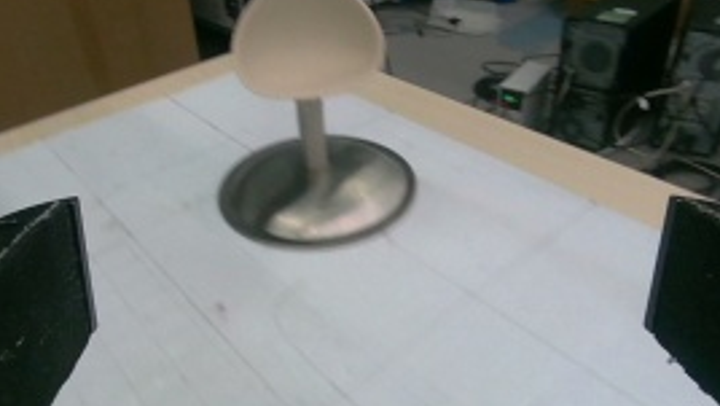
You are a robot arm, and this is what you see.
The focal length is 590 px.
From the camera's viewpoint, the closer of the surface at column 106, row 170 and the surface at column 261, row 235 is the surface at column 261, row 235.
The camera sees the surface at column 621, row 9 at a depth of 159.0 centimetres.
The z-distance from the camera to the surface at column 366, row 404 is 28.6 centimetres.
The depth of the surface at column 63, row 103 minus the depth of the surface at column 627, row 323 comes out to 145.5 centimetres.
